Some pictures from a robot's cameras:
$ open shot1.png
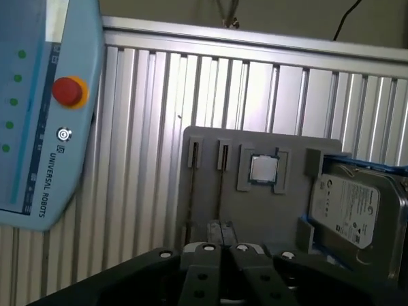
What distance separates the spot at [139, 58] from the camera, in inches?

13.3

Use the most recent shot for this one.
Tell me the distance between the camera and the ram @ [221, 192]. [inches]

13.5

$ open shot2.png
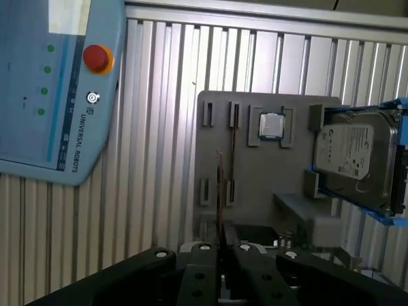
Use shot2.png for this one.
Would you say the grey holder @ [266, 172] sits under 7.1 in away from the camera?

No

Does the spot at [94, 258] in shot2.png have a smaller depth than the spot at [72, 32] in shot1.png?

No

